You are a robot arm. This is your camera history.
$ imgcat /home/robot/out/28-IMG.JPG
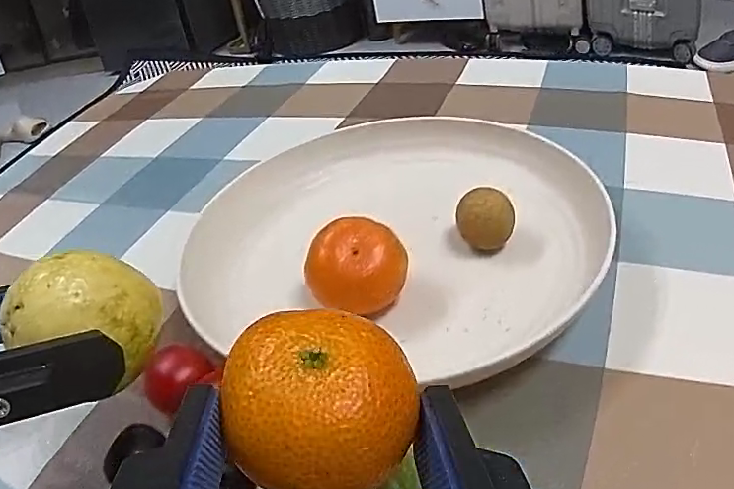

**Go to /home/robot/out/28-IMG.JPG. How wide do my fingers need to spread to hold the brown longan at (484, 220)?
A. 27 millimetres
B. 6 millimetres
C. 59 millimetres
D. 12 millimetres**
A

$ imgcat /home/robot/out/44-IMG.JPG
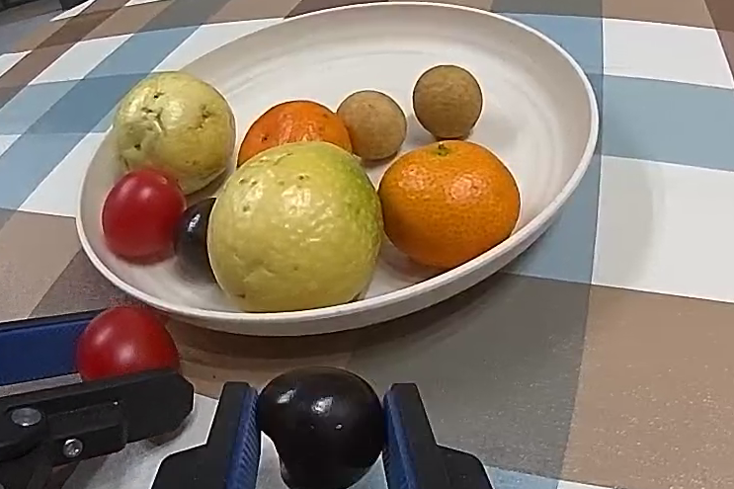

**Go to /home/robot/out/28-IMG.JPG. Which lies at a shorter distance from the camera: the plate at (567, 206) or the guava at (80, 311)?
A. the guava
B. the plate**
A

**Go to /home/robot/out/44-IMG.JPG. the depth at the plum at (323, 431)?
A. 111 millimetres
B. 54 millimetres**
A

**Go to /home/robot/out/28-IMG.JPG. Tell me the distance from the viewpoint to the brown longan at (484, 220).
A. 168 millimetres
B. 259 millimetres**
B

